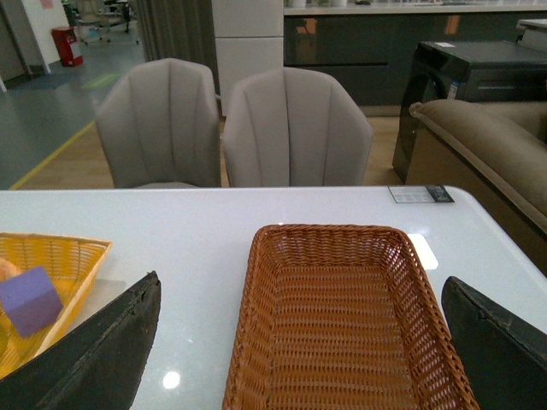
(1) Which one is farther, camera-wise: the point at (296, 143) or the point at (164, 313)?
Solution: point at (296, 143)
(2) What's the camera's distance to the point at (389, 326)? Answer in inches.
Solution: 18.7
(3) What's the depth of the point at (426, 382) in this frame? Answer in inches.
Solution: 15.5
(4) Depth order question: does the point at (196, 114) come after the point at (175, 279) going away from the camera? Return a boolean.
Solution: true
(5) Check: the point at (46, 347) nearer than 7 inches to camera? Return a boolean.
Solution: false
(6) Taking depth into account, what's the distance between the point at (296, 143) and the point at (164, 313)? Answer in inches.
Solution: 27.0
